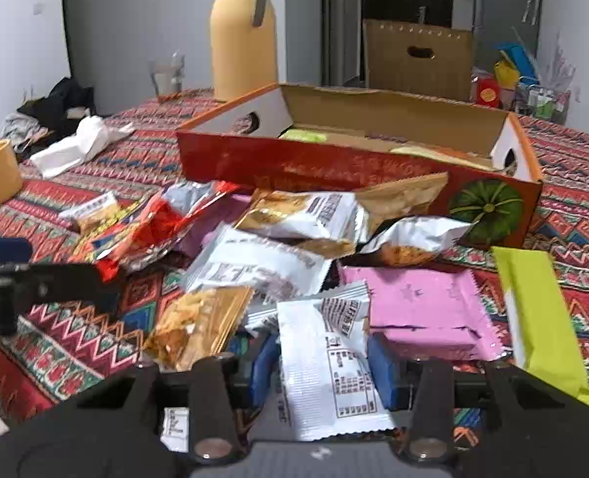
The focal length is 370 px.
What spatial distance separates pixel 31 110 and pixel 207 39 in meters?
1.643

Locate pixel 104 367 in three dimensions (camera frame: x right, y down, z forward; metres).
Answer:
(-0.118, 0.077, 0.193)

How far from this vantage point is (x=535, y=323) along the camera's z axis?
0.576 feet

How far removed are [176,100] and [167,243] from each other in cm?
63.4

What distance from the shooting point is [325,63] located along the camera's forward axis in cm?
354.6

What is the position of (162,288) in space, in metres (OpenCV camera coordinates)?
(-0.096, 0.035, 0.253)

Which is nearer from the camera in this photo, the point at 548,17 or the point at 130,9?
the point at 548,17

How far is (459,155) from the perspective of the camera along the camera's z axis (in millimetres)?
435

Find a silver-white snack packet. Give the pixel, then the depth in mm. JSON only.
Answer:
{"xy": [330, 371], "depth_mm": 119}

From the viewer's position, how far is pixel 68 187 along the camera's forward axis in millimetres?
423

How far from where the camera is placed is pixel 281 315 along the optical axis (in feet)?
0.454

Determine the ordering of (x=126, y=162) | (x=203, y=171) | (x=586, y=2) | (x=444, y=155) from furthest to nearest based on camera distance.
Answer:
(x=586, y=2)
(x=126, y=162)
(x=444, y=155)
(x=203, y=171)

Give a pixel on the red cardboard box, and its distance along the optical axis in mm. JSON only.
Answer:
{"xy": [346, 167], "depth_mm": 281}

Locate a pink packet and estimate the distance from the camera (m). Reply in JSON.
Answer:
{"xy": [419, 308], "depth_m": 0.198}

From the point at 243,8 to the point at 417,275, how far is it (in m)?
0.629

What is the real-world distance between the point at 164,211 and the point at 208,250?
62 mm

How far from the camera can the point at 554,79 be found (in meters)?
1.750

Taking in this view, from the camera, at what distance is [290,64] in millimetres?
2822

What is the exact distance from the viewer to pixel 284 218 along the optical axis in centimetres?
24.8

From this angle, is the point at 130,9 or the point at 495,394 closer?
the point at 495,394
